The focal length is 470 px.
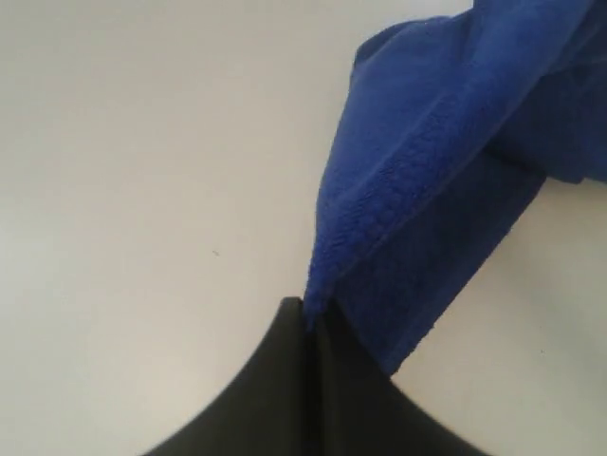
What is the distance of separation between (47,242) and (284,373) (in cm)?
34.1

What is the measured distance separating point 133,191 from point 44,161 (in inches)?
3.14

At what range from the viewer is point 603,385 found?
0.30 m

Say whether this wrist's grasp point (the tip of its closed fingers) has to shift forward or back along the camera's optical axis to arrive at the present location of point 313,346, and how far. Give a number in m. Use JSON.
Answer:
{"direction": "back", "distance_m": 0.024}

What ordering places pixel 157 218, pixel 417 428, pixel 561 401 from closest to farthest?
pixel 417 428 → pixel 561 401 → pixel 157 218

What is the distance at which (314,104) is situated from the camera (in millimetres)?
366

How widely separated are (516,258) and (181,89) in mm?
282

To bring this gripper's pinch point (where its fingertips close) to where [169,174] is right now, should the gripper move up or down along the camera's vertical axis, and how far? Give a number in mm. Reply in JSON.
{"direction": "up", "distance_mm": 57}

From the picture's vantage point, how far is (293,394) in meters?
0.08

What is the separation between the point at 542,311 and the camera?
313 mm

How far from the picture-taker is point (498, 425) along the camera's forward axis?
30.0cm

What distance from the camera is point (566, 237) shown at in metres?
0.32

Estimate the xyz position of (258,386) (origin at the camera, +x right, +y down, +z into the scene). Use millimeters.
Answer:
(-7, 29, 77)

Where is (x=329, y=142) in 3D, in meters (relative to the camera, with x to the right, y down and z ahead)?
(0.021, -0.049, 0.358)

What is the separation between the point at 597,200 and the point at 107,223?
0.35m

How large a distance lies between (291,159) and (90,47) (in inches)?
7.78

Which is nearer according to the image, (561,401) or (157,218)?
(561,401)

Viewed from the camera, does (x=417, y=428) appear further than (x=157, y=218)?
No

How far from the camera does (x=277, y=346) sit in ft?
0.30

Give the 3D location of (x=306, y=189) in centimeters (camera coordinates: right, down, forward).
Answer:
(0.4, -1.3, 35.3)

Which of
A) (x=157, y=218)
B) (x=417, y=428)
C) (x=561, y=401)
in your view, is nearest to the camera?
(x=417, y=428)

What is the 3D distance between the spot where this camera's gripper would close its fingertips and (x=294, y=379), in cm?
4.0

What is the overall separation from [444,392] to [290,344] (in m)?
0.26

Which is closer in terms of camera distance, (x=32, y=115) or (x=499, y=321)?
(x=499, y=321)

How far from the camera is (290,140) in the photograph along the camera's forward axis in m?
0.36

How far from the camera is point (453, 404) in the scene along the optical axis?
1.004 ft

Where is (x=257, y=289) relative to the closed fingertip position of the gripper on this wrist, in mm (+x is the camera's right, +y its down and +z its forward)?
(-34, 28, 220)
